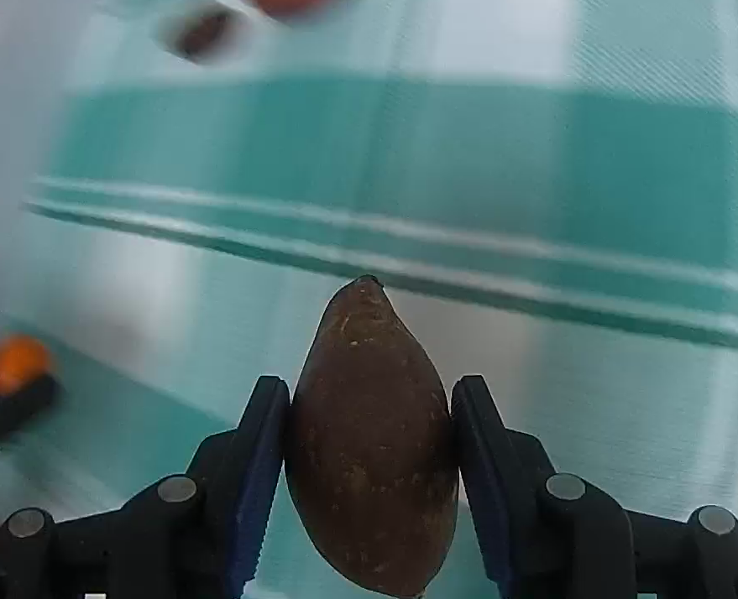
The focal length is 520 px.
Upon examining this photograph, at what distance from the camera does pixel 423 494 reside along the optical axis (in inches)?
3.76

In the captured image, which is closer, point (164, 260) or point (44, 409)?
point (44, 409)

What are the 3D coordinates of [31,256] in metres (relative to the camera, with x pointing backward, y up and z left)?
(-0.316, 0.027, 0.243)

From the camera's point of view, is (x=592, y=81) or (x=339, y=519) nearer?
(x=339, y=519)

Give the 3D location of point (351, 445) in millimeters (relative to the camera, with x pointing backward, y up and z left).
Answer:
(-100, -29, 3)

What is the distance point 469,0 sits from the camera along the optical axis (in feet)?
0.722

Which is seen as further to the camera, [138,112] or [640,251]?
[138,112]

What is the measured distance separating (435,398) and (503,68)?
0.537 ft

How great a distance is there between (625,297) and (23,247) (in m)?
0.383

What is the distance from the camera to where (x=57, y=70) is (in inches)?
12.64

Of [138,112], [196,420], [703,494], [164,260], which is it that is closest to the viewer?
[703,494]

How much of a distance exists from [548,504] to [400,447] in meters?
0.034

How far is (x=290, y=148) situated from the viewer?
0.241 m

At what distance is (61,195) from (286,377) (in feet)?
0.747

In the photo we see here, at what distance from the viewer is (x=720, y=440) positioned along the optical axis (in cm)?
15.1

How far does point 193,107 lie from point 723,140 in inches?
10.77

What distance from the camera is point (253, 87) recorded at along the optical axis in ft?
0.850

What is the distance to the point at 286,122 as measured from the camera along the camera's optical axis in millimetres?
245

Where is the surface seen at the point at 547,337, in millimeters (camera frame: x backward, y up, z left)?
(-183, -15, -66)

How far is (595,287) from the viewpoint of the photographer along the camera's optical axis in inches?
7.05

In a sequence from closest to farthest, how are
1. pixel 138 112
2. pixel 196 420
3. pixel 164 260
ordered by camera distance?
1. pixel 196 420
2. pixel 164 260
3. pixel 138 112

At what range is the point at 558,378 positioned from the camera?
0.179 meters

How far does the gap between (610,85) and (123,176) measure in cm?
27.3
